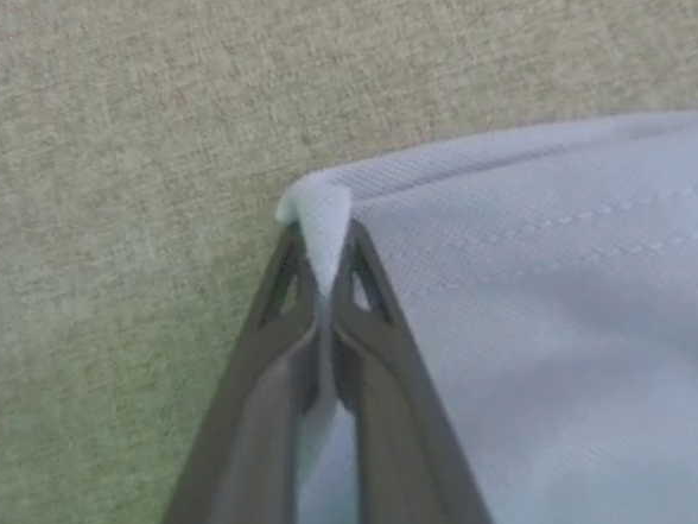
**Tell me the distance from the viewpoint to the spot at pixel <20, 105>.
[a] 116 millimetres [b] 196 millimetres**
a

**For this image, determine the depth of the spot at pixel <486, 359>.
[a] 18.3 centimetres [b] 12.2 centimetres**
b

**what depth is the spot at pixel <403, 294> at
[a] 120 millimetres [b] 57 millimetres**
a

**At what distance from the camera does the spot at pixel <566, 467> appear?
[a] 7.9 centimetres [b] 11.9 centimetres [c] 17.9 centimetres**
b

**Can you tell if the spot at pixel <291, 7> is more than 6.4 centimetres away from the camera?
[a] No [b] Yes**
b

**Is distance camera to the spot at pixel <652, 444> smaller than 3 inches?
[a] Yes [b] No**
b

